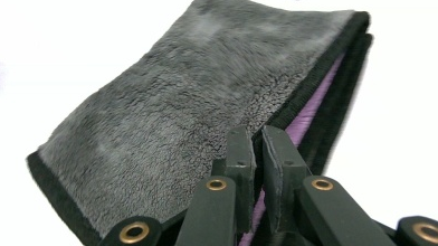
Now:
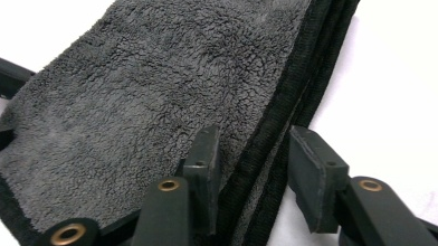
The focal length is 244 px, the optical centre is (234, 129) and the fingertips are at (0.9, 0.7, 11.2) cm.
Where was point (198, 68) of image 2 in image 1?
[225, 98]
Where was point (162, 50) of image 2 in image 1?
[197, 85]
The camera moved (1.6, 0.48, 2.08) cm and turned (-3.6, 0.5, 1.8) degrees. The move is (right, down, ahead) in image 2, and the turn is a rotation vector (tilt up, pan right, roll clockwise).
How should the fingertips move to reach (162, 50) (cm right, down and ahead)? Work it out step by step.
Same point in image 1: (197, 85)
Lens distortion: small
Without the rotation = (197, 85) rotated by (3.6, -0.5, -1.8) degrees = (193, 70)
Shift in x = 193 - 162 = 31 px
Pixels from centre = 193 - 234 = -41 px
Depth = (focal length * move right - pixels from centre * move ahead) / shift = (244 * 1.6 - (-41) * 2.08) / 31 = (390.4 - (-85.28)) / 31 = 475.68 / 31 = 15.3 cm
Right of the camera = (x - centre x) * depth / focal length = (162 - 234) * 15.3 / 244 = -4.5 cm
Down from the camera = (y - centre y) * depth / focal length = (50 - 129) * 15.3 / 244 = -5.0 cm
Offset = (right, down, depth) - fingertips = (-4.5, -5.0, 15.3) - (0.9, 0.7, 11.2) = (-5.4, -5.7, 4.1) cm
Would closing now pinch that exact spot? no
